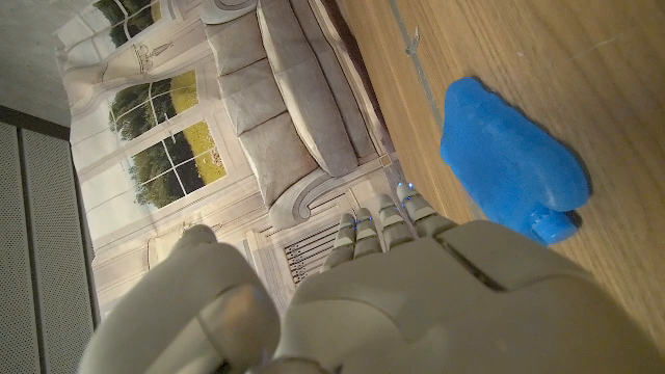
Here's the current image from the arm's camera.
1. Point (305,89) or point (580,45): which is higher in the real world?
point (305,89)
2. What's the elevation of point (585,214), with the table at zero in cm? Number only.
0
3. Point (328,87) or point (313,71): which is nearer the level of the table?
point (328,87)
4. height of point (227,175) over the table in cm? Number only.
43
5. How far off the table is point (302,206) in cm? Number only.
26
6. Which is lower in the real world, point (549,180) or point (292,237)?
point (549,180)
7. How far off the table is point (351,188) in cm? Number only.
13
